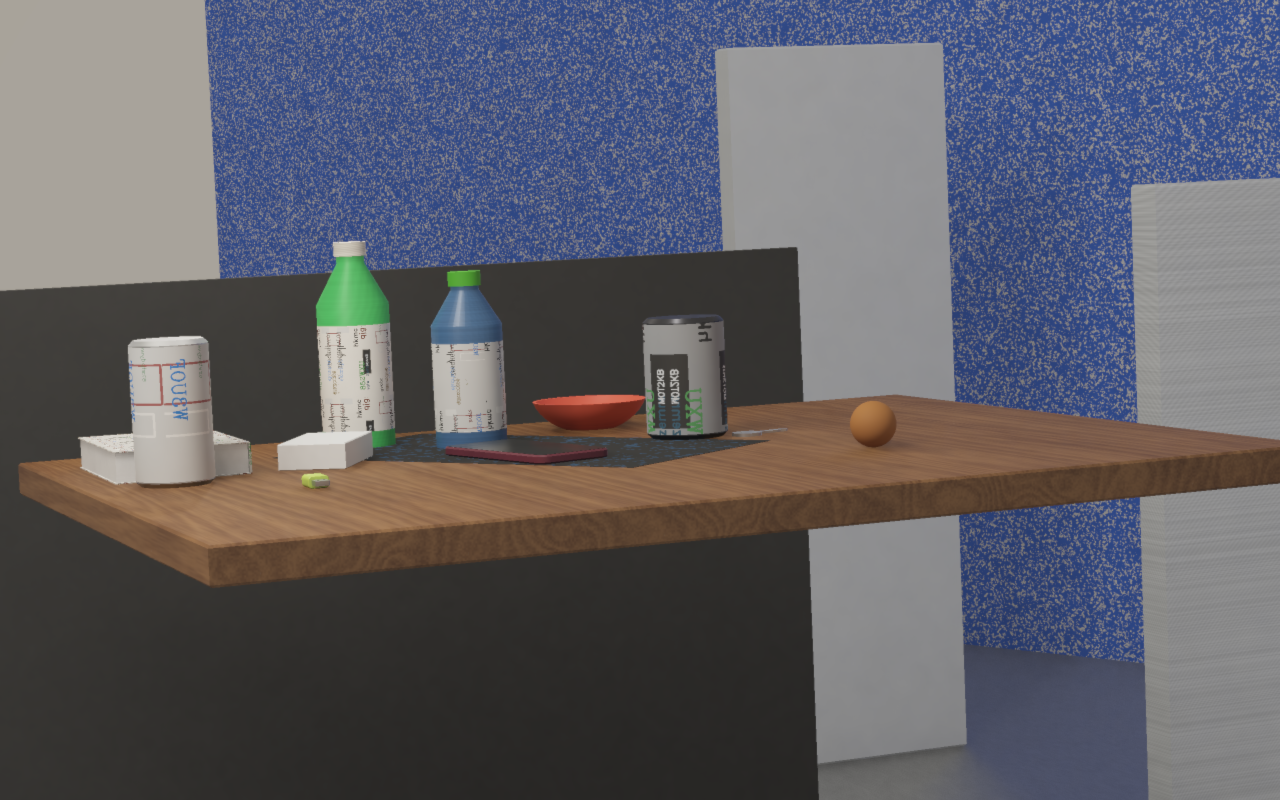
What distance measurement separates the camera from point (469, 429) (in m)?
2.537

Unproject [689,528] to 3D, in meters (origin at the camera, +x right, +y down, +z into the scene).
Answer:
(0.036, 0.095, 2.060)

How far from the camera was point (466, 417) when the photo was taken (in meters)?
2.537

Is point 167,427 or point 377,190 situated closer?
point 167,427

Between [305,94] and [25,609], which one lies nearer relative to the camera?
[25,609]

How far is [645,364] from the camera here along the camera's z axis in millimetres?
2553

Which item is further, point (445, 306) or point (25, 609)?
point (25, 609)

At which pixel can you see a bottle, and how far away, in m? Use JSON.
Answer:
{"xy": [355, 350], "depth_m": 2.581}

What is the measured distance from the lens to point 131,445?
7.919ft

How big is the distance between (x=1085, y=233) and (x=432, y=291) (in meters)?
3.056

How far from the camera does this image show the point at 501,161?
23.043ft

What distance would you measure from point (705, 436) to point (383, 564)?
619 mm

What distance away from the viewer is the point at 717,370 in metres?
2.539

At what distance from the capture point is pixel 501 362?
2555 mm

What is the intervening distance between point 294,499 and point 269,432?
762mm

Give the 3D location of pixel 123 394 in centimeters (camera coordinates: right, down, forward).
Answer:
(-53.1, -0.6, 287.6)

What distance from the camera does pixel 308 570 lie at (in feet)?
6.397

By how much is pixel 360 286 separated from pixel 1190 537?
6.079ft
